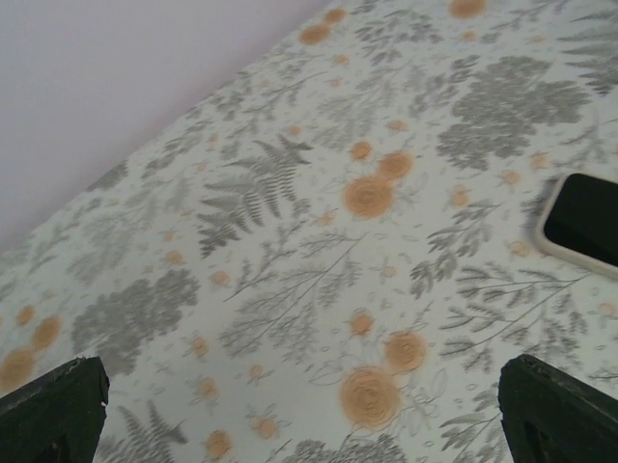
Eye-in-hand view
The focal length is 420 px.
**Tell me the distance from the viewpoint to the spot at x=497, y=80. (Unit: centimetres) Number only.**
41.7

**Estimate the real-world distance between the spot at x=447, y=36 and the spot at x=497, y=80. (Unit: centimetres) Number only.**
9.1

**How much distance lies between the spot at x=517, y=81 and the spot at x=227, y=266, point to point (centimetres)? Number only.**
33.1

